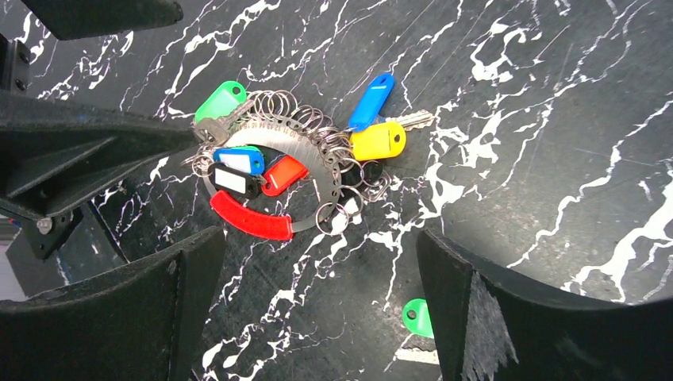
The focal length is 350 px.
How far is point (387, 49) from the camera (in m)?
0.25
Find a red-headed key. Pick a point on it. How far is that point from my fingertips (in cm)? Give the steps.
Where the fingertips would meet: at (318, 234), depth ≈ 14.9 cm
Red-headed key: at (288, 171), depth ≈ 26.1 cm
Forward = object depth - fingertip depth = 26.1 - 14.9 = 11.2 cm
Right of the fingertips ≈ -2.9 cm
Down from the fingertips ≈ -3.5 cm
Straight-line distance = √(forward² + right² + down²) = √(11.2² + (-2.9)² + (-3.5)²) = 12.1 cm
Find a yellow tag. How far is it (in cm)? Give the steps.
Pixel: (377, 143)
Edge pixels: (353, 146), (405, 136)
Span in the image = √((405 - 353)² + (146 - 136)²) = 53 px
Physical span ≈ 3.5 cm
Distance from the camera = focal length · physical span / span in the image = 350 · 3.5 / 53 = 23.1 cm
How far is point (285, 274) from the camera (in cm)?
25.7
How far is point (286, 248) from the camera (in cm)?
25.9
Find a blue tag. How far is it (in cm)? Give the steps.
Pixel: (379, 89)
Edge pixels: (355, 131), (388, 74)
Span in the image = √((388 - 355)² + (131 - 74)²) = 66 px
Physical span ≈ 4.7 cm
Distance from the camera = focal length · physical span / span in the image = 350 · 4.7 / 66 = 24.9 cm
